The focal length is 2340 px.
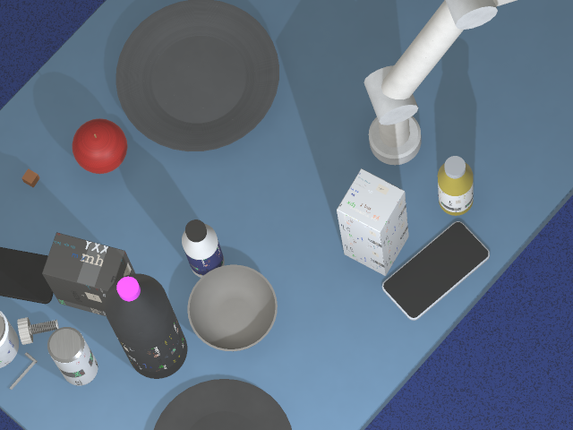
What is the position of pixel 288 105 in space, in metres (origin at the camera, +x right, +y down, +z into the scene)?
(0.003, -0.166, 3.540)

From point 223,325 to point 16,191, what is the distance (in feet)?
1.263

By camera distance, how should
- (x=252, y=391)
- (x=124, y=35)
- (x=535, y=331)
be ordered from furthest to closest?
(x=535, y=331), (x=124, y=35), (x=252, y=391)

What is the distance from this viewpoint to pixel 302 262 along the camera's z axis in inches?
136.09

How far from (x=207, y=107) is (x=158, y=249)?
0.235m

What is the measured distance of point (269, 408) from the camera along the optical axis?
337.3 centimetres

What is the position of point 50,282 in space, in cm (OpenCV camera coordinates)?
(-33.9, 9.7, 335.9)

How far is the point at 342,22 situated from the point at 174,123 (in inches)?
11.88

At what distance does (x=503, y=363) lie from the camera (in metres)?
4.026

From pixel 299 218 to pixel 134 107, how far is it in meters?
0.307

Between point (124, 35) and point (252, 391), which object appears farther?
point (124, 35)

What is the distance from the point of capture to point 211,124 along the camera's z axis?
139.10 inches

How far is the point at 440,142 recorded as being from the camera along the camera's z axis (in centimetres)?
350.1

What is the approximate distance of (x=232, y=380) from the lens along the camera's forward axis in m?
3.388

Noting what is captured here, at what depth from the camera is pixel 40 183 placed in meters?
3.530

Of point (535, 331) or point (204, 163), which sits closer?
point (204, 163)

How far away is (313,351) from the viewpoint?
11.190 feet
